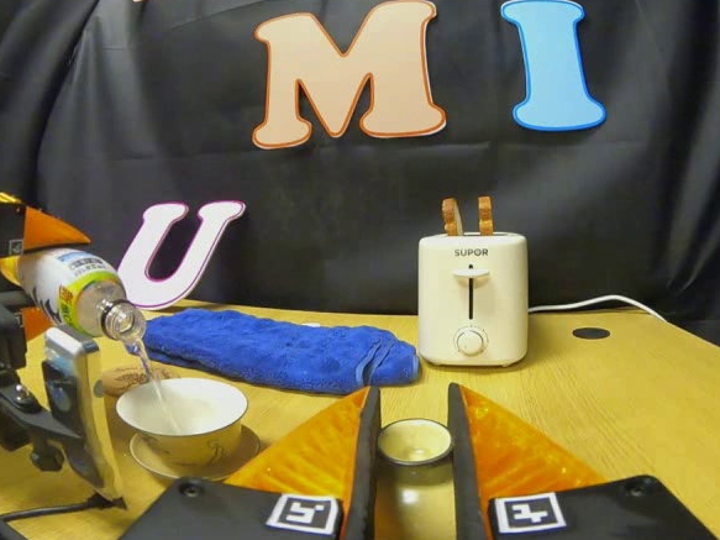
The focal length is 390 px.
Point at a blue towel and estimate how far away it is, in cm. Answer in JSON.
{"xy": [256, 350], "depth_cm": 40.9}
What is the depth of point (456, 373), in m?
0.422
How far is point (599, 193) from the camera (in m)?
0.633
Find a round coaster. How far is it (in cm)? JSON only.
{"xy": [141, 449], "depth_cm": 17.7}
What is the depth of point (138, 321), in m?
0.195
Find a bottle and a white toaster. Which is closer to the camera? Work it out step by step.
Bottle: pixel (92, 298), depth ≈ 17.8 cm
White toaster: pixel (471, 263), depth ≈ 42.5 cm
Depths: 17.8 < 42.5
Answer: bottle
